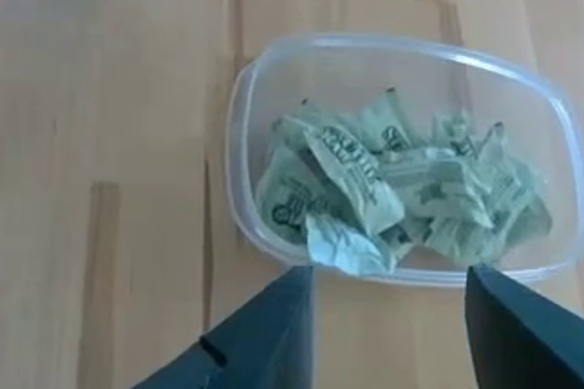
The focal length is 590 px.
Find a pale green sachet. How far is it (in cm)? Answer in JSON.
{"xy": [344, 248], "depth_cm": 19.7}
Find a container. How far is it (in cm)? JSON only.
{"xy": [461, 82], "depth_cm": 30.0}
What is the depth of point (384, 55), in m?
0.241
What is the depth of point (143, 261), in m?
0.225
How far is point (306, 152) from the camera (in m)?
0.235
